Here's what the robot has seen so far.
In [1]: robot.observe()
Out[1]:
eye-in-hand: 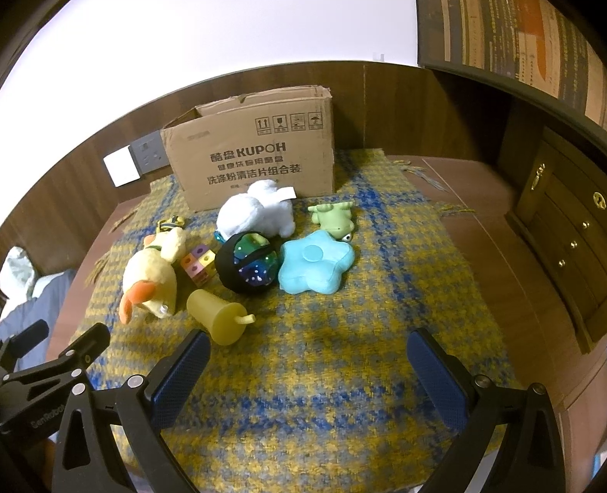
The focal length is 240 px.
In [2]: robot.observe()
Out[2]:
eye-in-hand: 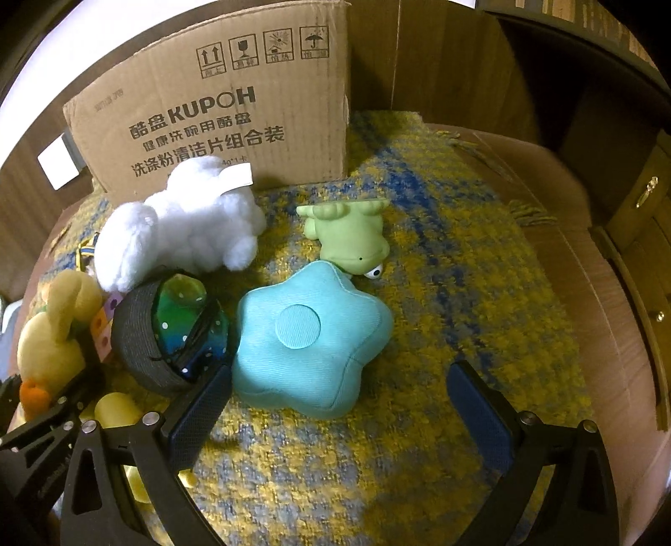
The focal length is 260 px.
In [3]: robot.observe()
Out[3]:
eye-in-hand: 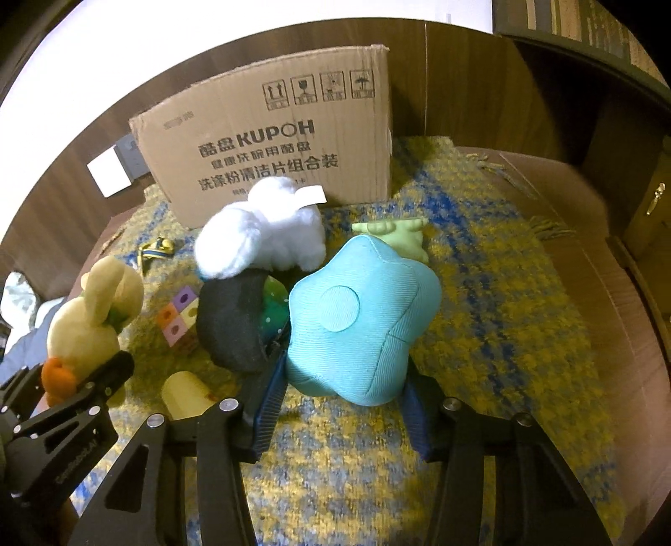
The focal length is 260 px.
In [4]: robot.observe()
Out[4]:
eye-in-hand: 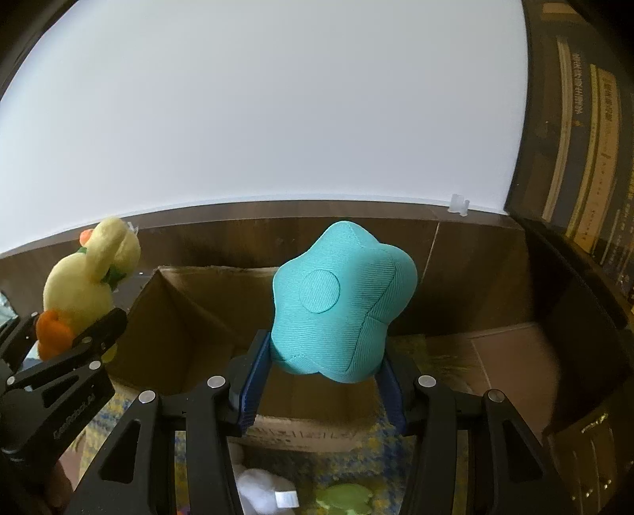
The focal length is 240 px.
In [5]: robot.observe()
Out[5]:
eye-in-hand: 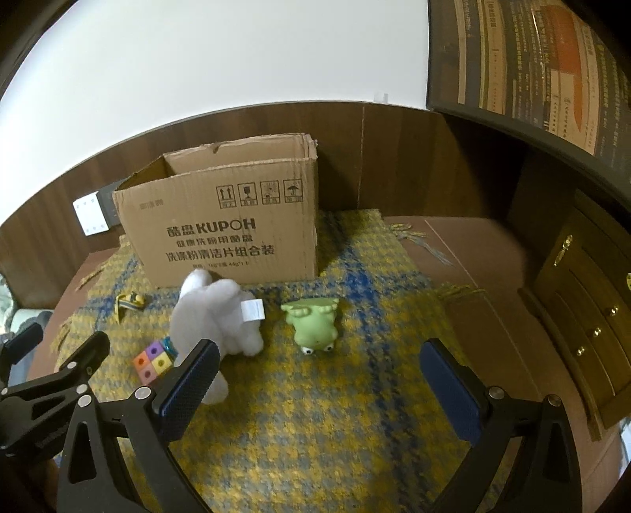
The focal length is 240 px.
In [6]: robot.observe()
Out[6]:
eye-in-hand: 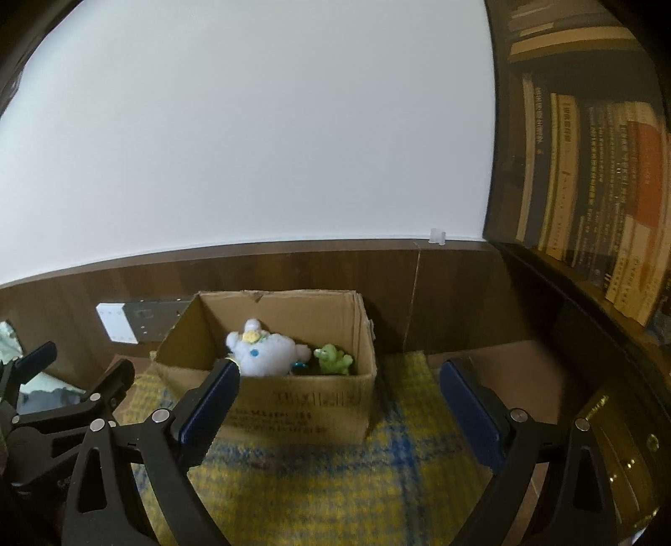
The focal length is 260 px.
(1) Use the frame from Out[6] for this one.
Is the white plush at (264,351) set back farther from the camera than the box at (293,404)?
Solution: Yes.
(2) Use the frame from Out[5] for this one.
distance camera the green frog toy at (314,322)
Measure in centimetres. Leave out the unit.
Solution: 21.4
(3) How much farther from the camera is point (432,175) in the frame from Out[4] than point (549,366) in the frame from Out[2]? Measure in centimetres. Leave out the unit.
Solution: 13.3
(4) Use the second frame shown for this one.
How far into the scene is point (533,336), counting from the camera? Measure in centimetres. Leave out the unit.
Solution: 12.9
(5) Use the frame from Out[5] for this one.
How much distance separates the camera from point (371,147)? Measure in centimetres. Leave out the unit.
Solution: 35.4
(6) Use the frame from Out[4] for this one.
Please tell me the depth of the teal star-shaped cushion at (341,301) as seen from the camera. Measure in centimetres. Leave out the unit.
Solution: 9.6
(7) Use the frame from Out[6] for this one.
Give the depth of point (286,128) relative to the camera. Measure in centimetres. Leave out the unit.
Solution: 29.3
